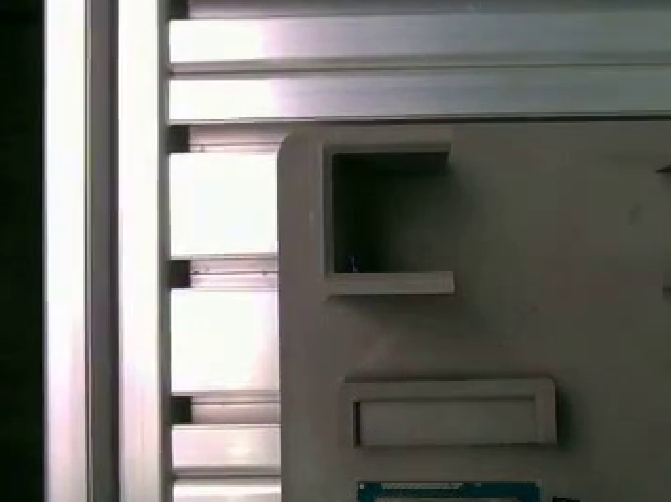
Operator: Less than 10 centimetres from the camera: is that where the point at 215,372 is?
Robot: no
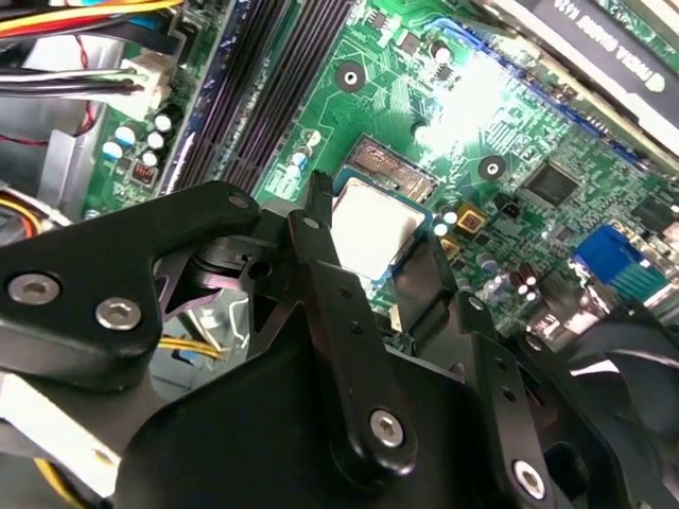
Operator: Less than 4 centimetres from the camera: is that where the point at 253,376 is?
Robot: no
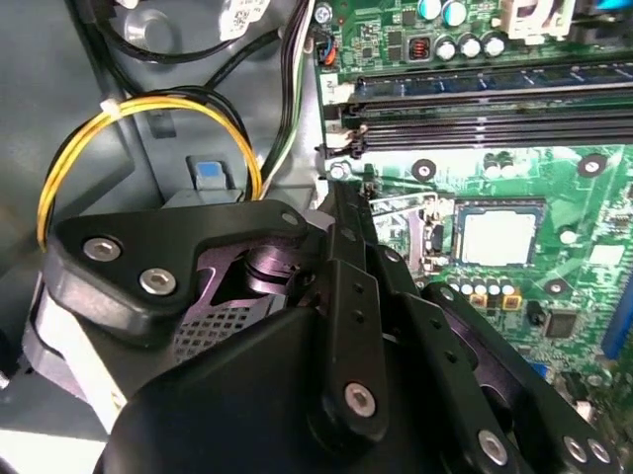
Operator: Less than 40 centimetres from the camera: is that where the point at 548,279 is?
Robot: yes
